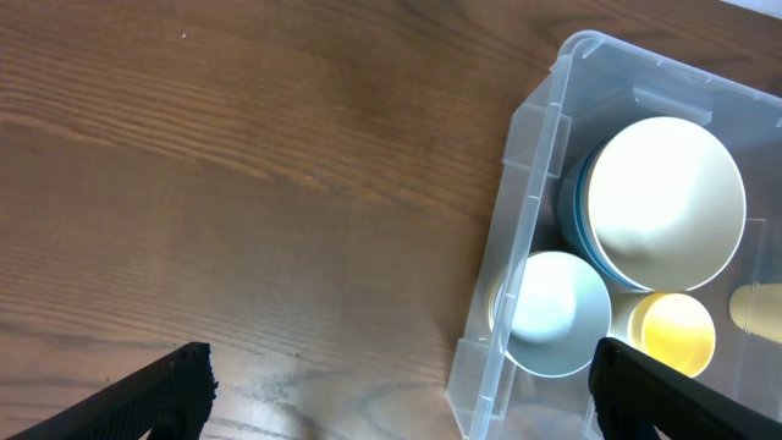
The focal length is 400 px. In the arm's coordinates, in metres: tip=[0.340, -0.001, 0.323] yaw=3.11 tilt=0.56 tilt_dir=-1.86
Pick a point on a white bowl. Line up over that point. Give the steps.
White bowl: pixel (664, 190)
Going straight down, the gripper lands at: (339, 276)
Gap right in the picture ≈ 0.337 m
Gap up in the picture ≈ 0.098 m
Picture right, in the arm's axes = (cos(yaw), sin(yaw)) = (cos(3.11), sin(3.11)) = (-1.000, 0.032)
Picture up, in the arm's axes = (-sin(yaw), cos(yaw)) = (-0.032, -1.000)
Move = gap right · picture right + gap up · picture up = 0.337 · (-1.000, 0.032) + 0.098 · (-0.032, -1.000) = (-0.340, -0.087) m
Target = tip + move = (0.340, -0.001) + (-0.340, -0.087) = (0.000, -0.088) m
Distance to move = √((-0.340)² + (-0.087)²) = 0.351 m
Lined up before moving (within 0.02 m)? 0.351 ≥ 0.02, so no
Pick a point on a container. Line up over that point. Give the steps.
Container: pixel (612, 86)
Going straight down, the gripper lands at: (339, 276)
Gap right in the picture ≈ 0.260 m
Gap up in the picture ≈ 0.194 m
Picture right, in the arm's axes = (cos(yaw), sin(yaw)) = (cos(3.11), sin(3.11)) = (-1.000, 0.032)
Picture up, in the arm's axes = (-sin(yaw), cos(yaw)) = (-0.032, -1.000)
Move = gap right · picture right + gap up · picture up = 0.260 · (-1.000, 0.032) + 0.194 · (-0.032, -1.000) = (-0.266, -0.186) m
Target = tip + move = (0.340, -0.001) + (-0.266, -0.186) = (0.074, -0.187) m
Distance to move = √((-0.266)² + (-0.186)²) = 0.325 m
Lined up before moving (within 0.02 m)? 0.325 ≥ 0.02, so no
